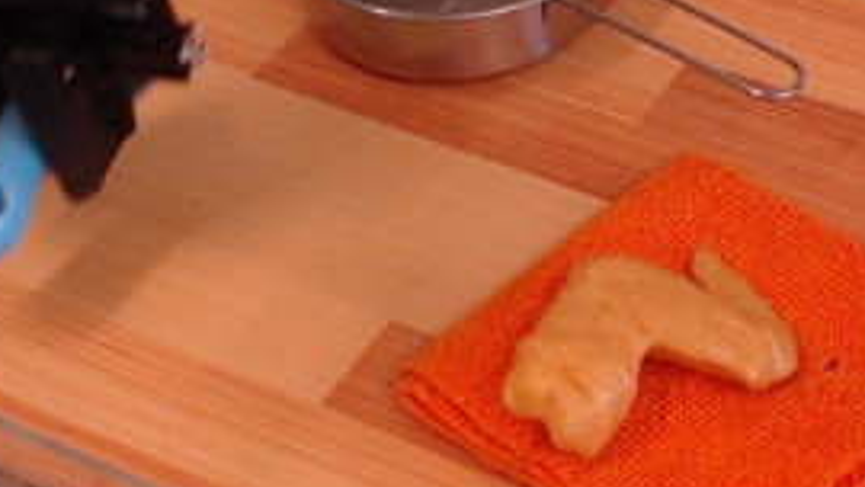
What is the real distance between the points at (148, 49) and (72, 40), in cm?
1.8
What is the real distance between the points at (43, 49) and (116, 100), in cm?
4.3
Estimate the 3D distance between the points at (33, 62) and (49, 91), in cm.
0.9
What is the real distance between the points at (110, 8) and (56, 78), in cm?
2.5
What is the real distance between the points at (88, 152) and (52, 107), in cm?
1.6
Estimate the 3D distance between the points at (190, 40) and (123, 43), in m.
0.015
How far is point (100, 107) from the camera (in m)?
0.467
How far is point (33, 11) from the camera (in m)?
0.433
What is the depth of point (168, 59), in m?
0.435
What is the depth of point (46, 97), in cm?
44.0
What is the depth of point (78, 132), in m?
0.448
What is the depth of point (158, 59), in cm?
43.6
